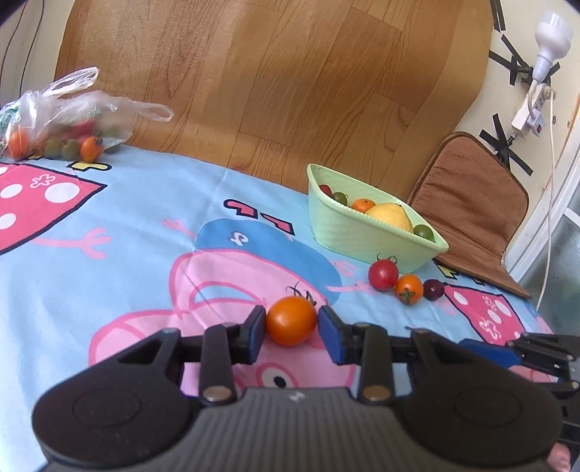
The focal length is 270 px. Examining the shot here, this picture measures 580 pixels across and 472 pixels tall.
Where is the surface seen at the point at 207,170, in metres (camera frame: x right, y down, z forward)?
(-0.121, -0.106, 0.339)

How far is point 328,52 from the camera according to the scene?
323mm

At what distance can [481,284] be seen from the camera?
1.253 feet

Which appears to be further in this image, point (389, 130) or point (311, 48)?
point (389, 130)

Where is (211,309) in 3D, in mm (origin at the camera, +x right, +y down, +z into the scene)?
(-53, 37, 159)

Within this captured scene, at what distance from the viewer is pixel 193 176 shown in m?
0.308

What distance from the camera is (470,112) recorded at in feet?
1.296

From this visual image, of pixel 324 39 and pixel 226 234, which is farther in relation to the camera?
pixel 324 39

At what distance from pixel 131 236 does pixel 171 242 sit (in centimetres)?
3.4

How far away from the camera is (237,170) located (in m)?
0.388

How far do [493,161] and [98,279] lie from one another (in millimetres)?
650

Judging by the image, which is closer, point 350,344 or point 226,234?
point 350,344

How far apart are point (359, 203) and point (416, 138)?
0.620 ft

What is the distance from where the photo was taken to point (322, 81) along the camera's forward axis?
0.355m

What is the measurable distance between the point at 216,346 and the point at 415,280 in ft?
0.693

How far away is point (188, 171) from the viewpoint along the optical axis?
0.315m

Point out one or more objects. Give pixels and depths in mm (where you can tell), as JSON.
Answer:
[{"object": "dark cherry", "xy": [432, 289], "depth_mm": 264}, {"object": "orange tomato", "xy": [291, 321], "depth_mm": 140}, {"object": "lemon", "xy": [389, 216]}, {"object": "wooden backboard", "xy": [272, 72], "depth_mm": 343}, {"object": "brown cushion", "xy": [471, 202], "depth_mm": 483}, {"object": "light green basket", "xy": [347, 232], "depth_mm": 262}]

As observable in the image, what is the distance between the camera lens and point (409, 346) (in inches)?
3.54
